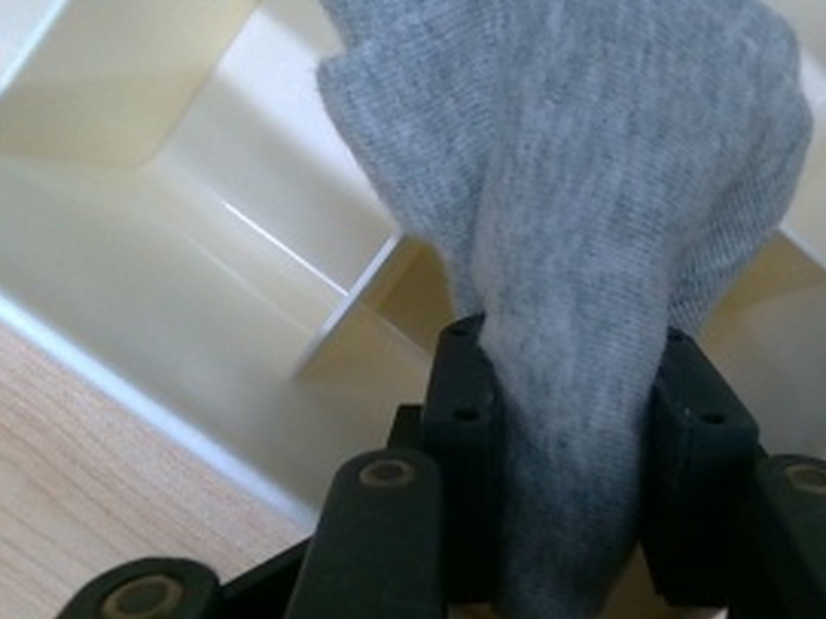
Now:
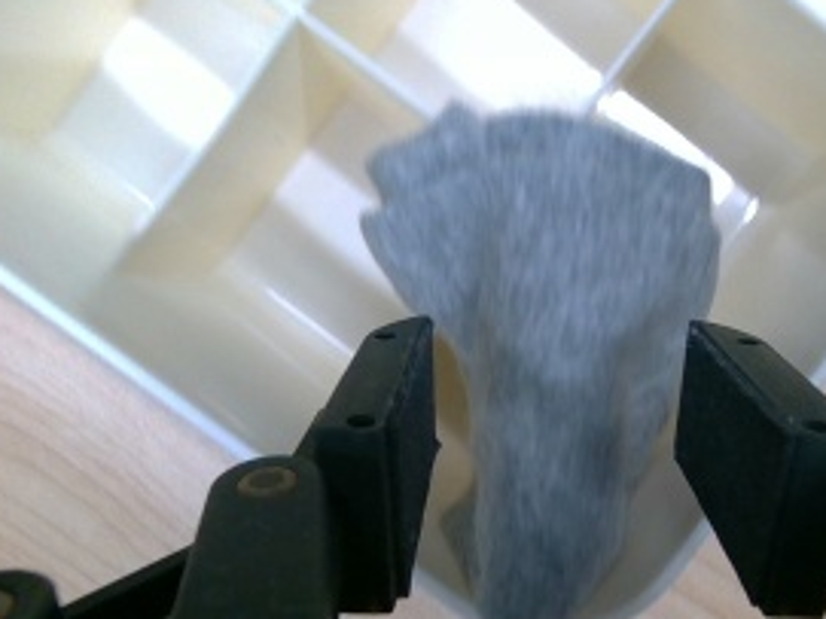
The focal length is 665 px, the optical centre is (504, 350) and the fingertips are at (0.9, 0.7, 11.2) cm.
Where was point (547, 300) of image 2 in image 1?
[591, 165]
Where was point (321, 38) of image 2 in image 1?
out of view
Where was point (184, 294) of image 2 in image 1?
[96, 191]
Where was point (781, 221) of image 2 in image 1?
out of view
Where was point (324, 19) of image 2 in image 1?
out of view
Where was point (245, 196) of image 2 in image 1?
[172, 64]
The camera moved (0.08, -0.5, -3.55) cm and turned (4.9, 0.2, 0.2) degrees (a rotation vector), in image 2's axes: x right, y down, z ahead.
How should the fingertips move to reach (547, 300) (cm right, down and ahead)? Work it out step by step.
In image 1: (591, 165)
Lens distortion: small
With the camera's turn undone = (591, 165) rotated by (-4.9, -0.2, -0.2) degrees = (586, 225)
Disparity in y = 225 - 300 = -75 px
Pixels from centre = 225 - 350 = -125 px
Depth = (focal length * move down - pixels from centre * move ahead) / disparity = (665 * (-0.5) - (-125) * (-3.55)) / (-75) = (-332.5 - 443.75) / (-75) = -776.25 / (-75) = 10.3 cm
Right of the camera = (x - centre x) * depth / focal length = (547 - 504) * 10.3 / 665 = 0.7 cm
Down from the camera = (y - centre y) * depth / focal length = (300 - 350) * 10.3 / 665 = -0.8 cm
From the fingertips = (right, down, depth) - fingertips = (0.7, -0.8, 10.3) - (0.9, 0.7, 11.2) = (-0.2, -1.5, -0.9) cm
Between the fingers? maybe
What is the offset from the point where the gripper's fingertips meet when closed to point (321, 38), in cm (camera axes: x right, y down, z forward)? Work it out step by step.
In image 1: out of view, so can't triangulate
Depth: about 13.3 cm
Right of the camera = (x - centre x) * depth / focal length = (321 - 504) * 13.3 / 665 = -3.7 cm
Down from the camera = (y - centre y) * depth / focal length = (38 - 350) * 13.3 / 665 = -6.2 cm
From the fingertips = (right, down, depth) - fingertips = (-3.7, -6.2, 13.3) - (0.9, 0.7, 11.2) = (-4.6, -6.9, 2.1) cm
Between the fingers? no
